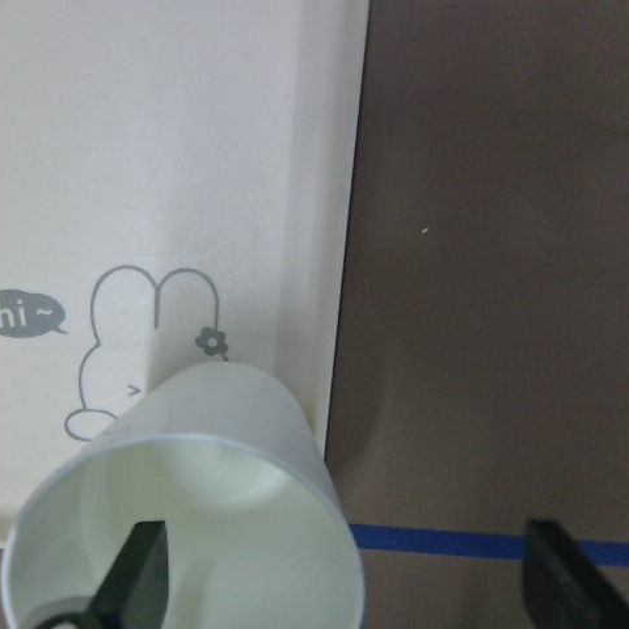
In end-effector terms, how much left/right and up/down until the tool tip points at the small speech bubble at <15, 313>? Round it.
Adjust 4 inches left and 2 inches up.
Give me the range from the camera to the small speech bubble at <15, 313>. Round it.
I'd estimate 8 inches.
